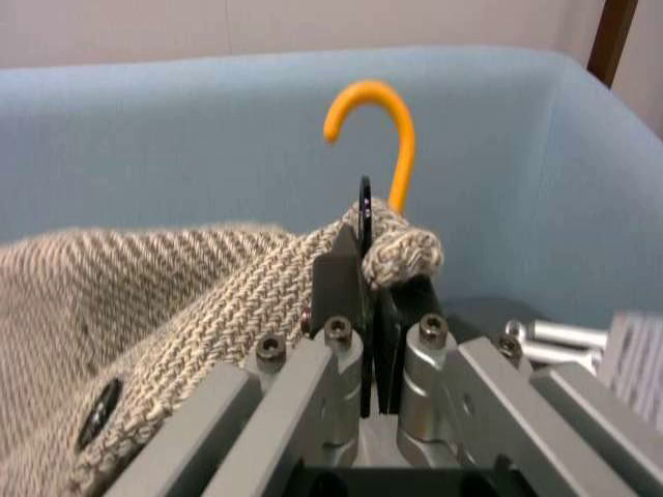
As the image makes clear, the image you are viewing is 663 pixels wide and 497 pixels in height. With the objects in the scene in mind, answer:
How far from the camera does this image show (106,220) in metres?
0.569

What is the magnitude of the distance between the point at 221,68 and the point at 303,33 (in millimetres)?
174

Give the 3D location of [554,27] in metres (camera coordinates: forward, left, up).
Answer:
(0.708, -0.482, 0.356)

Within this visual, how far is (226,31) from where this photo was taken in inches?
23.27

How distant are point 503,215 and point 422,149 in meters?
0.227

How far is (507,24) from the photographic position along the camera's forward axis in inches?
27.04

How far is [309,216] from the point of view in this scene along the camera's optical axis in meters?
0.624

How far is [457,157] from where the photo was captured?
0.627 m

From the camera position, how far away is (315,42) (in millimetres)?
632

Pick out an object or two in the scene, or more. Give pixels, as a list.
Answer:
- cardigan (155, 300)

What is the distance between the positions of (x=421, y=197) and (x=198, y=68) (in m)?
0.424

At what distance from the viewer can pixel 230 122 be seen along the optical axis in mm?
553

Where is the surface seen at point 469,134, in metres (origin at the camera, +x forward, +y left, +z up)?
(0.615, -0.260, 0.161)

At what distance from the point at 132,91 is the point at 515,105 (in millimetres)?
655

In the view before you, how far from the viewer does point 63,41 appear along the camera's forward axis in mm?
537
